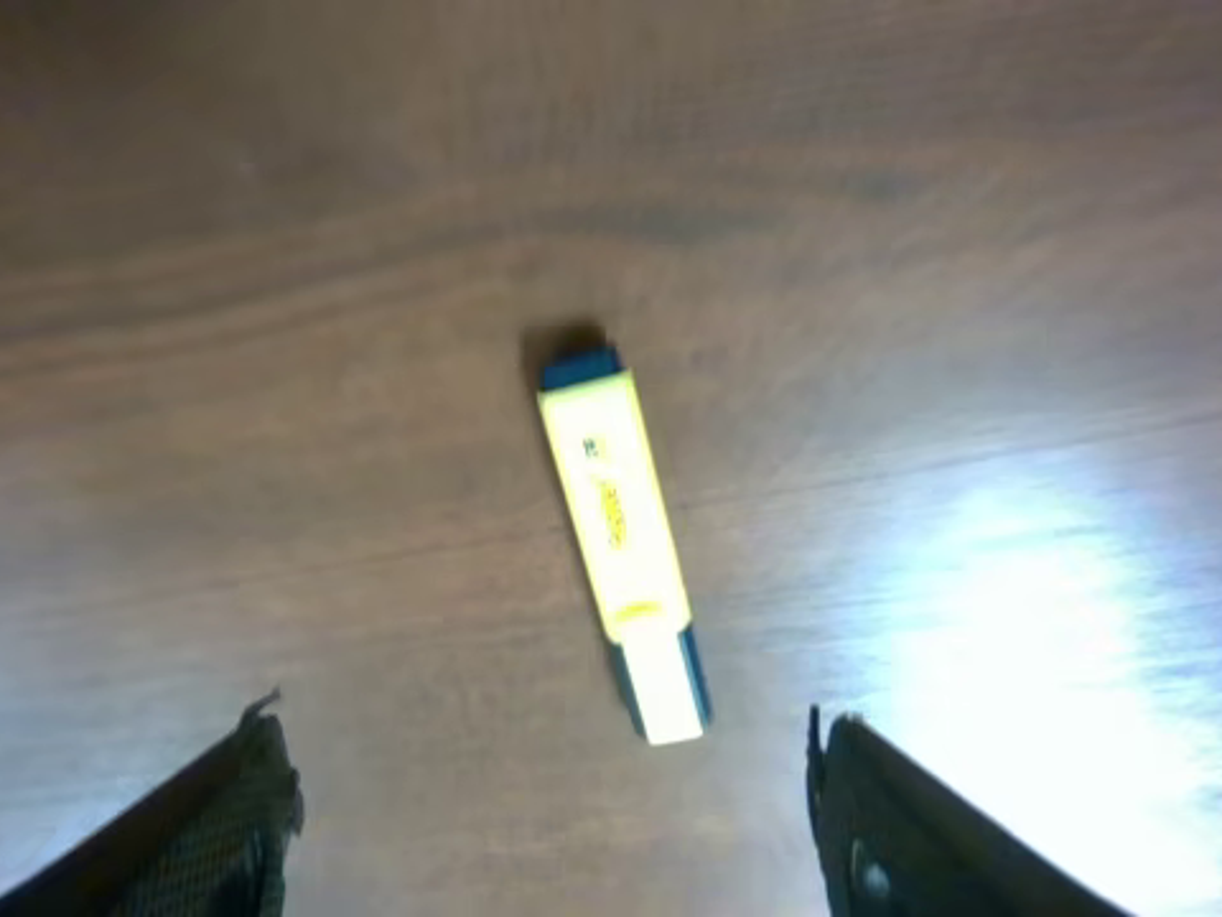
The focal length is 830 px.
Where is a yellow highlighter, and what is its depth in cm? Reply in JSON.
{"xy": [591, 398], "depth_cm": 21.9}
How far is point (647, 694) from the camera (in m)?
0.239
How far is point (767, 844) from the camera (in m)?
0.267
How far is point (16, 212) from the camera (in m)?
0.231
